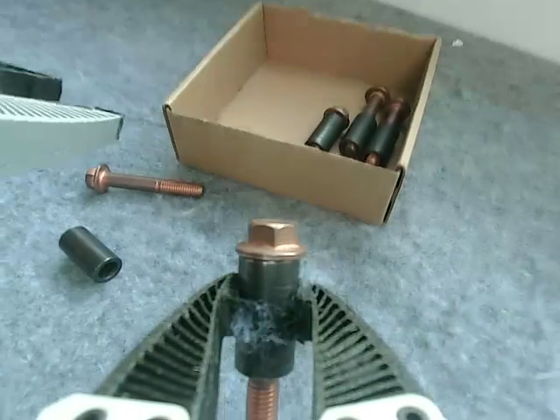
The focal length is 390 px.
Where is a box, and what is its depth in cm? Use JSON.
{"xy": [272, 165], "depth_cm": 24.7}
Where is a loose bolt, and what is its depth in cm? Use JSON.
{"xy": [144, 185], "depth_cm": 26.0}
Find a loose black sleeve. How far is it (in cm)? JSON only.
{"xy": [90, 254], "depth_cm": 21.9}
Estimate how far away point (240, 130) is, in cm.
23.3
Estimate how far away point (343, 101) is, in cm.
32.9
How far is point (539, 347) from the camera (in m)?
0.21
